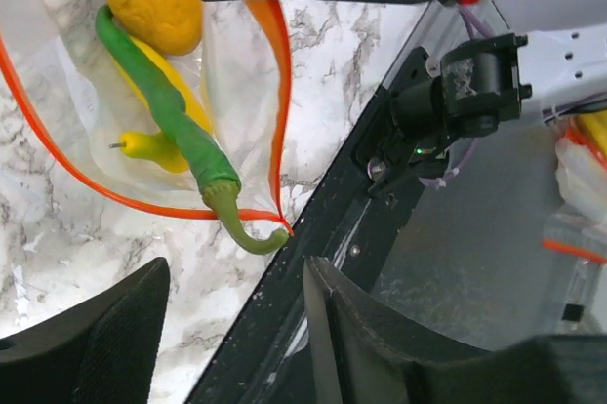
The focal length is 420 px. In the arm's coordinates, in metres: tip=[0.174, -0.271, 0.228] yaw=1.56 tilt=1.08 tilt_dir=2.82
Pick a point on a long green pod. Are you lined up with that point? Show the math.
Long green pod: at (211, 168)
Going straight down, the gripper lands at: (111, 266)
Error right in the image ≈ 0.010 m
Error up in the image ≈ 0.045 m
Image right, in the arm's axes = (cos(yaw), sin(yaw)) = (cos(1.56), sin(1.56)) = (0.011, 1.000)
Image up, in the arm's axes = (-sin(yaw), cos(yaw)) = (-1.000, 0.011)
Move = error right · image right + error up · image up = 0.010 · (0.011, 1.000) + 0.045 · (-1.000, 0.011) = (-0.045, 0.010) m
Goal = tip + move = (0.174, -0.271) + (-0.045, 0.010) = (0.129, -0.261) m
Distance to move = √((-0.045)² + 0.010²) = 0.046 m
Lined up (within 0.02 m)? 0.046 ≥ 0.02, so no
